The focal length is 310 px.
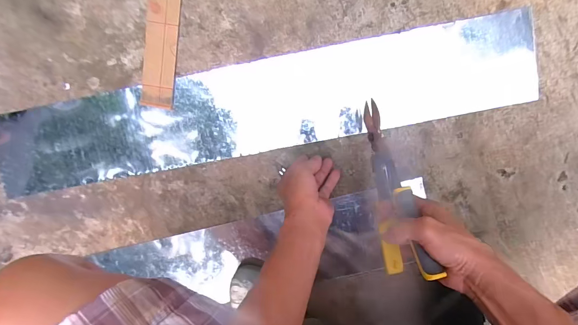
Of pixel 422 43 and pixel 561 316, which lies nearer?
pixel 561 316

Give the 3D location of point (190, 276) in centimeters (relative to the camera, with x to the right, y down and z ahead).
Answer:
(-17.8, 20.6, 56.3)

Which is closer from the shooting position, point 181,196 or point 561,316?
point 561,316

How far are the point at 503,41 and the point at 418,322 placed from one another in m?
0.48

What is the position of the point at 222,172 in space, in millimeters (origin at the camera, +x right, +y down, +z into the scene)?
(-114, 18, 531)

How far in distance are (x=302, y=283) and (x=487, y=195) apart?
0.37m

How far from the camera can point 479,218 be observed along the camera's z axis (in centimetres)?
50.7

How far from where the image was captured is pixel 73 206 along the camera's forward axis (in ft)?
1.84

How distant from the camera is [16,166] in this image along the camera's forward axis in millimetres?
557

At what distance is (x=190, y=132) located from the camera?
0.53 m

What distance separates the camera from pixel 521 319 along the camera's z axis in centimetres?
26.3

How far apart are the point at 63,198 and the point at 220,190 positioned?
0.928ft

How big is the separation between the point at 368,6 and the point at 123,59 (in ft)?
1.30

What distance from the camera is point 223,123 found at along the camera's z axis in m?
0.52

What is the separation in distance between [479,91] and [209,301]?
1.601 feet

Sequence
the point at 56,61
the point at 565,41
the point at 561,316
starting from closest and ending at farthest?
the point at 561,316 → the point at 565,41 → the point at 56,61

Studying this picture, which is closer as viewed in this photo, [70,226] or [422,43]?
[422,43]

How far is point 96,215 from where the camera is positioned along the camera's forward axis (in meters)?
0.56

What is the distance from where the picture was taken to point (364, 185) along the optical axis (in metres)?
0.52

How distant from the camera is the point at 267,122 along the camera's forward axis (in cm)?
51.7

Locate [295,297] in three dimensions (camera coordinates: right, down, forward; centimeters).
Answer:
(0.7, 13.6, 30.9)

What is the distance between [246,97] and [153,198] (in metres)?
0.24

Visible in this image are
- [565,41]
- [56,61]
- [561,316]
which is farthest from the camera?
[56,61]
